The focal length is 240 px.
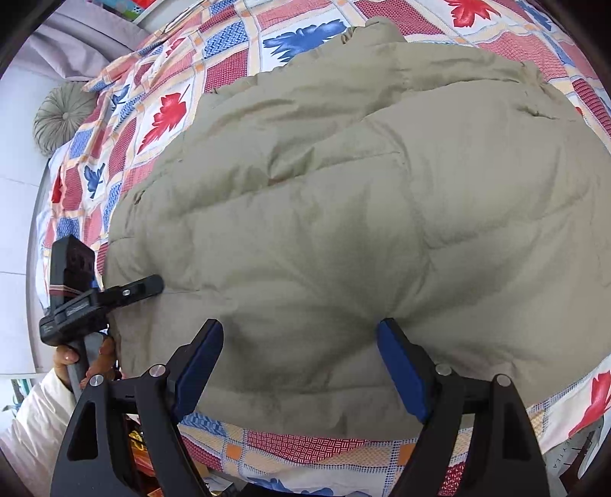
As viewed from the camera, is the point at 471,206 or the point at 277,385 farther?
the point at 277,385

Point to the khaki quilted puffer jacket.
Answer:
(363, 214)

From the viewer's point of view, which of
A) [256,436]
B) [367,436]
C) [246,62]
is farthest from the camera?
[246,62]

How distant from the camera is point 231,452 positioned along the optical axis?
0.578ft

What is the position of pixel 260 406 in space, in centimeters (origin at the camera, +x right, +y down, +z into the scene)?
(-2.6, 9.7, 13.5)

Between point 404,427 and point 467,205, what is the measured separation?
0.125 meters

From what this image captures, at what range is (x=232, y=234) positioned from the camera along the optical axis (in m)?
0.134

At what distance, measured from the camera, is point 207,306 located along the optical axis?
0.143 meters

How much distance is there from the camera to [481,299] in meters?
0.091

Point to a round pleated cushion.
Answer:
[63,115]

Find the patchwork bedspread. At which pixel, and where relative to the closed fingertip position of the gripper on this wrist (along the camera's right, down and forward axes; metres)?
[160, 119], offset (-0.277, -0.320, 0.215)

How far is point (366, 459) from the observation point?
12.8cm

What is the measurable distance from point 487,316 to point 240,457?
24.3 cm

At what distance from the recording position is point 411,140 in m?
0.107

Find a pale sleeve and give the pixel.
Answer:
[34,421]

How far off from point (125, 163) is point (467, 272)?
0.551 m

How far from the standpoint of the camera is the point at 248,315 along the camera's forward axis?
13.0cm

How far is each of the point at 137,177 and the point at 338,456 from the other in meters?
0.472

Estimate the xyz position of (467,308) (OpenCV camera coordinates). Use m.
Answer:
(0.085, 0.024, 0.095)

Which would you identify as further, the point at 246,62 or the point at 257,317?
the point at 246,62

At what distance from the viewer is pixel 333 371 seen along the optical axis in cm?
12.4
